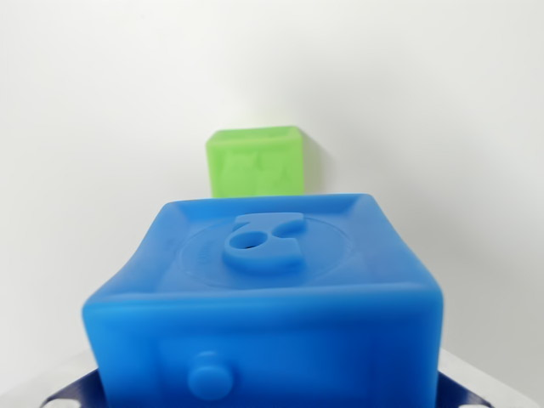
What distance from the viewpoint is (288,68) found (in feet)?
0.918

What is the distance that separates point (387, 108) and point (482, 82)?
0.207 ft

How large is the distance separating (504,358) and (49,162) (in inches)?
14.53

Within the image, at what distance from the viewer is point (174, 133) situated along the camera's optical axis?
29.1cm

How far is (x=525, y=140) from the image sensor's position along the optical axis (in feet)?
0.966

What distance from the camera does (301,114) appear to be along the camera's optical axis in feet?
0.945

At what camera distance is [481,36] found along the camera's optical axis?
0.276 metres

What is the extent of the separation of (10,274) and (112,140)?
0.425 feet

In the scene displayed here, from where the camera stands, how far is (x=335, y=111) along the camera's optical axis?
28.8cm

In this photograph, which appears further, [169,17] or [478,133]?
[478,133]

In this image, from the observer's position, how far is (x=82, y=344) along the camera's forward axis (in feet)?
1.096

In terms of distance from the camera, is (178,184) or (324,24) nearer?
(324,24)

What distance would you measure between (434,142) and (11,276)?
318mm

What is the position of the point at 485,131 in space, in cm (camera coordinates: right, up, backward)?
(14.0, 5.0, -29.3)

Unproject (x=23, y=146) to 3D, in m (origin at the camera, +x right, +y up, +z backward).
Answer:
(-0.172, 0.040, -0.292)

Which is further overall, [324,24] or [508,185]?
[508,185]

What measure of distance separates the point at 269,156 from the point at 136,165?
105mm

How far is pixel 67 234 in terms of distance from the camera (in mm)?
309

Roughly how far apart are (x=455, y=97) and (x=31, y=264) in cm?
31.9

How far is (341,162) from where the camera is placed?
0.976ft

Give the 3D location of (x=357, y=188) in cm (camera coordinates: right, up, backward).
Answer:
(5.5, 1.2, -30.3)
